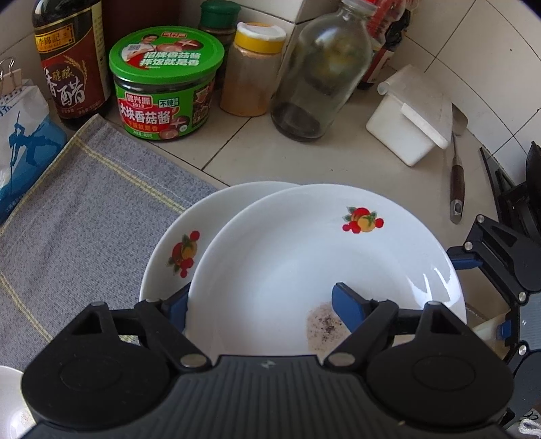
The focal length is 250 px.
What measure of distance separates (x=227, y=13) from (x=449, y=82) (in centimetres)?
57.3

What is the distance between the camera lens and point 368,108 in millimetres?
331

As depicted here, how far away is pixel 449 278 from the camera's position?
131mm

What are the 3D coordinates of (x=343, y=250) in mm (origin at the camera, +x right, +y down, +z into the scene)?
(47, 15, 153)

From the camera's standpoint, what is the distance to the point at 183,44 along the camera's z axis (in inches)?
6.57

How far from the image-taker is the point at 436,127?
227 mm

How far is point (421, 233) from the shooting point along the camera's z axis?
143 mm

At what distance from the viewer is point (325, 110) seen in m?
0.22

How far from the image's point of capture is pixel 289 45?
0.668ft

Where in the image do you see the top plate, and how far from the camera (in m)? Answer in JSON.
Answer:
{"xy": [304, 243], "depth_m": 0.148}

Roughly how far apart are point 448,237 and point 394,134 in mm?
146

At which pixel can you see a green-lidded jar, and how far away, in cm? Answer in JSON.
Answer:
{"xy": [162, 84], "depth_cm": 15.3}

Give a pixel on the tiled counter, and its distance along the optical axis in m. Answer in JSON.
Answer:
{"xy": [271, 158], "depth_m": 0.229}

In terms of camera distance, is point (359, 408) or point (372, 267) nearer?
point (359, 408)

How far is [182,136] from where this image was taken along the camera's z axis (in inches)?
8.47

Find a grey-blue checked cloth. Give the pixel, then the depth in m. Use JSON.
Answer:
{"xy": [85, 202], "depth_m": 0.162}

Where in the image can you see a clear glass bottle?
[321,77]

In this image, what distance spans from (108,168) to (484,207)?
0.55m

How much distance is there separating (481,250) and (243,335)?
177 millimetres

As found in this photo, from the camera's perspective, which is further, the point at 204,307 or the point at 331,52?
the point at 331,52

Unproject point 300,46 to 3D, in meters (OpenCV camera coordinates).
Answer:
(0.027, -0.150, 0.170)

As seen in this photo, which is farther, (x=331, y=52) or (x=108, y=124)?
(x=108, y=124)
